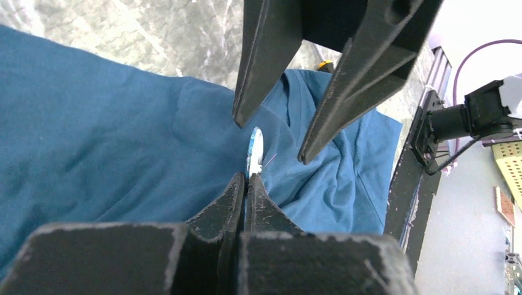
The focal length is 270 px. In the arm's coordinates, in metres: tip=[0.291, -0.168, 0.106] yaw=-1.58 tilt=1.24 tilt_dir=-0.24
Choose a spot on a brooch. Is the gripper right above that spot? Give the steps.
Brooch: at (255, 146)
Where the gripper would land: (191, 194)
Gap right in the picture ~ 0.000 m
Gap up in the picture ~ 0.019 m
Picture right, in the arm's axes = (cos(yaw), sin(yaw)) = (cos(-1.58), sin(-1.58)) = (-0.009, -1.000)
Picture up, in the arm's axes = (-sin(yaw), cos(yaw)) = (1.000, -0.009)
Move = gap right * picture right + gap up * picture up = 0.000 * (-0.009, -1.000) + 0.019 * (1.000, -0.009) = (0.019, 0.000) m
Goal = tip + move = (0.291, -0.168) + (0.019, 0.000) = (0.310, -0.168) m
Distance to move = sqrt(0.019**2 + 0.000**2) = 0.019 m
Lined up (within 0.02 m)? 0.019 < 0.02, so yes
